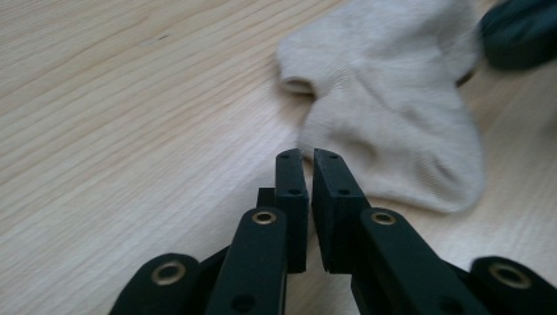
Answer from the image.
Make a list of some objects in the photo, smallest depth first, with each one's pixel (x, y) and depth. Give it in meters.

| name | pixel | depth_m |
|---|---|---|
| dark green object | [516, 34] | 0.102 |
| beige sock | [382, 75] | 0.143 |

